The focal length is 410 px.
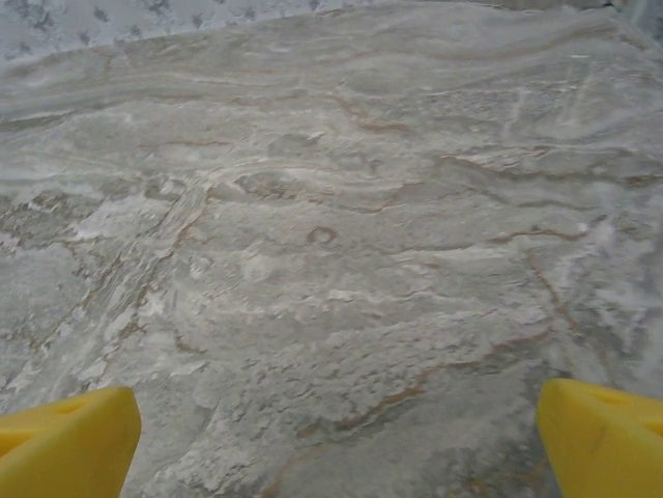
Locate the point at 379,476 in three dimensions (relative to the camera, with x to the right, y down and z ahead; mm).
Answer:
(16, 77, 137)

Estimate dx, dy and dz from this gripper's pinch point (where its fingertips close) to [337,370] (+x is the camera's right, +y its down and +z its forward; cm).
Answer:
(0.1, 1.3, 6.7)

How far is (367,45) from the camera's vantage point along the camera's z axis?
319mm

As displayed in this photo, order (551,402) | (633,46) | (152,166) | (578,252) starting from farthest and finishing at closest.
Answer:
(633,46) → (152,166) → (578,252) → (551,402)

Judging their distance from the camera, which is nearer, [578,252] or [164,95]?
[578,252]

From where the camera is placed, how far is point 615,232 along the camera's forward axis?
0.607ft

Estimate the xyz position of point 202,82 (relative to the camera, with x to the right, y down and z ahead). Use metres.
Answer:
(-0.101, -0.130, 0.313)

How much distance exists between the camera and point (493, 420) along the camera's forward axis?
143mm

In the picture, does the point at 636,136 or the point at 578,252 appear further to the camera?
the point at 636,136

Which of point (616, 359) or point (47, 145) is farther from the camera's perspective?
point (47, 145)

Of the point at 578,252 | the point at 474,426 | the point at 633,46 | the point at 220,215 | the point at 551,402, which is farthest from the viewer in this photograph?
the point at 633,46

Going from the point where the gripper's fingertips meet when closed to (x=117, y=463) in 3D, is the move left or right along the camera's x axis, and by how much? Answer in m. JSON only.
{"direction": "left", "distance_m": 0.048}

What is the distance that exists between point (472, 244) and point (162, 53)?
31.9 centimetres

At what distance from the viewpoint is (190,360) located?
0.171 meters

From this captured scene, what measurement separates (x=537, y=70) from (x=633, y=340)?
0.197 meters

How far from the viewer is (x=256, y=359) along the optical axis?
168 mm

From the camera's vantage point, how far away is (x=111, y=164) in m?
0.262

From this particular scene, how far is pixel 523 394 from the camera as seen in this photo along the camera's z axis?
0.483ft

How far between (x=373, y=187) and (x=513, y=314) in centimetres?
9.7

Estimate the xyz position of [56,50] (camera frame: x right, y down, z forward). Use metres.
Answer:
(-0.268, -0.193, 0.388)

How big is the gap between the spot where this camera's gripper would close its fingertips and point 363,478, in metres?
0.061

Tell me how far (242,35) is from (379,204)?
24.2 centimetres

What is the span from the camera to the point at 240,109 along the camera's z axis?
0.283 meters

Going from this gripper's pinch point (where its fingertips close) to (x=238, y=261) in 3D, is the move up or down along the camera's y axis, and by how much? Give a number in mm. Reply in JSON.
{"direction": "up", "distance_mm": 29}

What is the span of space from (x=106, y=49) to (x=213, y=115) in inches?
7.11

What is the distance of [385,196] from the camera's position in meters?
0.216

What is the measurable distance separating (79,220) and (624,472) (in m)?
0.262
